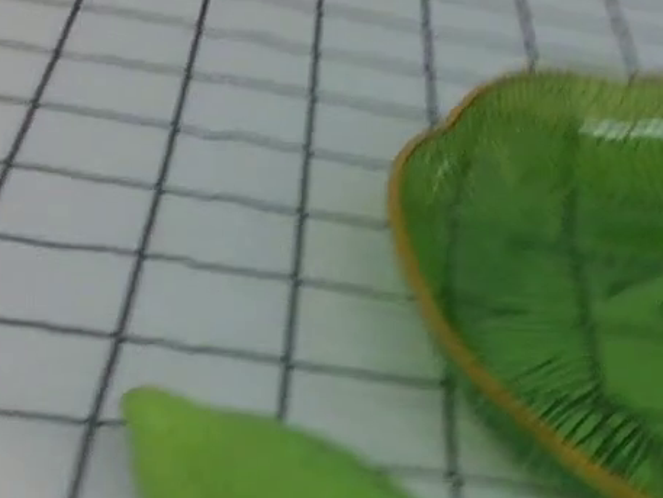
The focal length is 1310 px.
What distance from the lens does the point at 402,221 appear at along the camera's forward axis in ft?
1.261

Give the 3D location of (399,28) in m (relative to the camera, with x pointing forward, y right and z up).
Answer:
(0.575, 0.030, 0.096)

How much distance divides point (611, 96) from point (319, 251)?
128 mm

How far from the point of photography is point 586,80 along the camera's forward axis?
470 mm

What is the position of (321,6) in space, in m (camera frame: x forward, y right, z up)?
(0.579, -0.004, 0.106)

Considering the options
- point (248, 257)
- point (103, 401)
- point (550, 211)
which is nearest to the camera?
point (103, 401)

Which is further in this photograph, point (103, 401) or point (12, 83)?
point (12, 83)

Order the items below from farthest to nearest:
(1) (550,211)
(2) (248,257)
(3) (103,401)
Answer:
(1) (550,211), (2) (248,257), (3) (103,401)

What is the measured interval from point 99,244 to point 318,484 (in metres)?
0.154

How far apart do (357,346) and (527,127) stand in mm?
117

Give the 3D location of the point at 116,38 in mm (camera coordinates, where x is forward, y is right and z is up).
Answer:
(518, -82, 81)

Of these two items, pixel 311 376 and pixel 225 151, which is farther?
pixel 225 151

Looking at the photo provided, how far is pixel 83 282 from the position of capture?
15.37 inches

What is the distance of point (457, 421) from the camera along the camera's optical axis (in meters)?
0.370

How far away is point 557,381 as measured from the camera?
1.284 feet

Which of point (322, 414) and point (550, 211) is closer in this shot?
point (322, 414)

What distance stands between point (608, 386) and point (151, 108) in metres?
0.195

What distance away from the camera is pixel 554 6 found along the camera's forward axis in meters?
0.631

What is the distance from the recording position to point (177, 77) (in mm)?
501

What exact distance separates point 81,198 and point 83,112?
5.4 centimetres

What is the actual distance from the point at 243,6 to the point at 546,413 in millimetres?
259

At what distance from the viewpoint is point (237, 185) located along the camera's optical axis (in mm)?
449

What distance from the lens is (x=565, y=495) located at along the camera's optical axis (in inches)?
13.83
